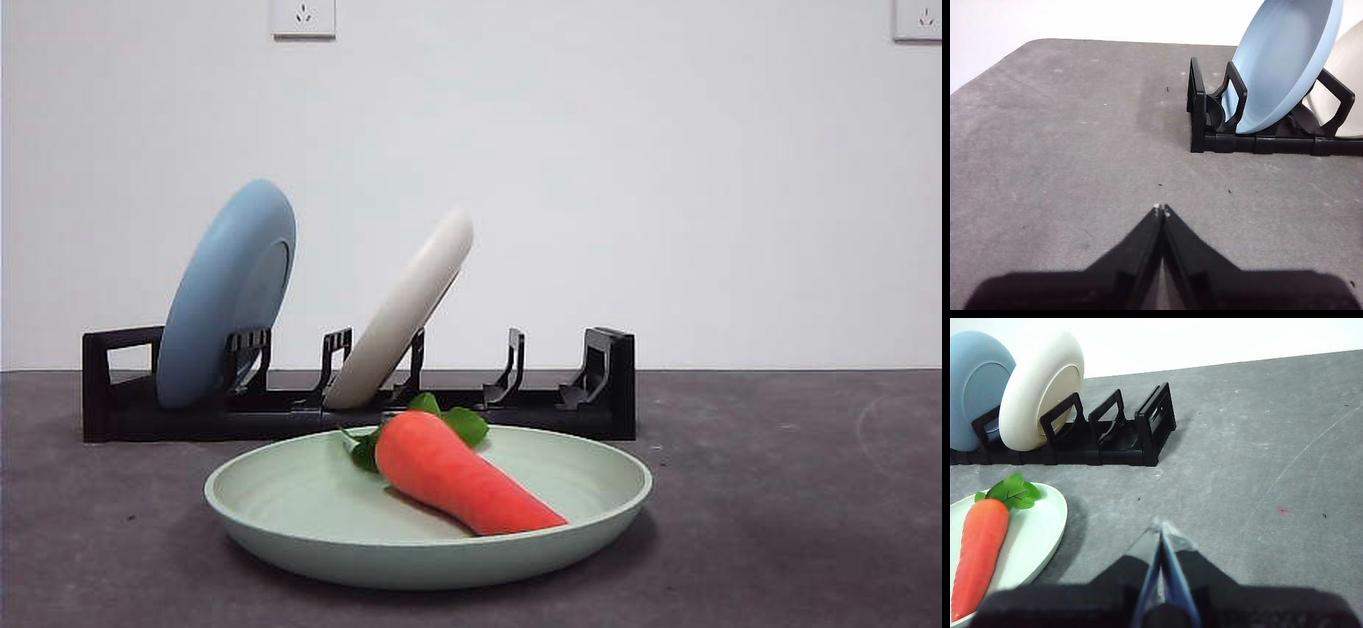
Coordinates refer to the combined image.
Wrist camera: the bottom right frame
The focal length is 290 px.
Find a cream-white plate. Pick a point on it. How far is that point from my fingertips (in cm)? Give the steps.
Where the fingertips would meet: pixel (1161, 528), depth ≈ 13.4 cm
Cream-white plate: pixel (1041, 390), depth ≈ 38.3 cm
Ahead = object depth - fingertip depth = 38.3 - 13.4 = 24.9 cm
Right of the fingertips ≈ -15.8 cm
Down from the fingertips ≈ -13.3 cm
Total distance = √(ahead² + right² + down²) = √(24.9² + (-15.8)² + (-13.3)²) = 32.4 cm
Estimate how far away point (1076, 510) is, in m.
0.354
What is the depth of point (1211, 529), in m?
0.287
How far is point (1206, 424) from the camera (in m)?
0.475
